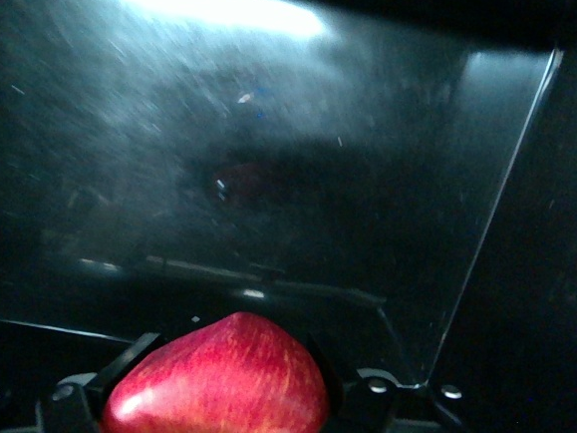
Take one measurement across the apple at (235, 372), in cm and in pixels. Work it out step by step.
Physical size ~ 5.8 cm
Endpoints: (130, 372), (320, 372)
Size in the image = 320 - 130 = 190 px
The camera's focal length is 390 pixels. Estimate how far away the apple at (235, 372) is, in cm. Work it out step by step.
Depth = focal length * physical size / size in the image = 390 * 5.8 / 190 = 11.9 cm
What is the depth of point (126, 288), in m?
0.242
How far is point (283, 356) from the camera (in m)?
0.120
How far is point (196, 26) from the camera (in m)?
0.191
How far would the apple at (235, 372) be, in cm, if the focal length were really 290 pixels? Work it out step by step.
Depth = focal length * physical size / size in the image = 290 * 5.8 / 190 = 8.9 cm
